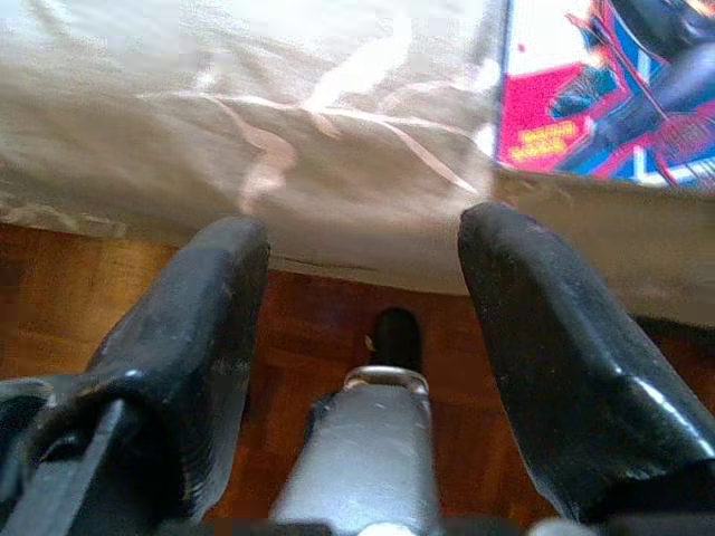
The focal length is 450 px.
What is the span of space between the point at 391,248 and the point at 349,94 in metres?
0.102

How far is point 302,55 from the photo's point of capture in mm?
249

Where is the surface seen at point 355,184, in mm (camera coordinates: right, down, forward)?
(2, -47, 265)

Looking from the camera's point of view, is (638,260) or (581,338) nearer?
(581,338)

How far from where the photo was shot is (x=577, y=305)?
61 mm

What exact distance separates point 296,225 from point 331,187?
0.122 ft

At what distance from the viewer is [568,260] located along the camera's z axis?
0.068 meters

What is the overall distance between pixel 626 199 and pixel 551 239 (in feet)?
0.689

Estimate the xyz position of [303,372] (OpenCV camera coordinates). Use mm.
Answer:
(-77, 168, 693)

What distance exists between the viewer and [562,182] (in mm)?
242

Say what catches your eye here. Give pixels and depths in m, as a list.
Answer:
- comic book (604,101): 0.234 m

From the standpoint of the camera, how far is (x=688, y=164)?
228 millimetres

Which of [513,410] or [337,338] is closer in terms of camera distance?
[513,410]

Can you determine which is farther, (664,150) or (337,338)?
(337,338)

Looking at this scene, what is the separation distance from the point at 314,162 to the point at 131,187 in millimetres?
122

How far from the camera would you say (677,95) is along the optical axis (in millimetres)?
231

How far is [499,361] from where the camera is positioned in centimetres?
8.0

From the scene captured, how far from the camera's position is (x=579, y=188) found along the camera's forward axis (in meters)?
0.244
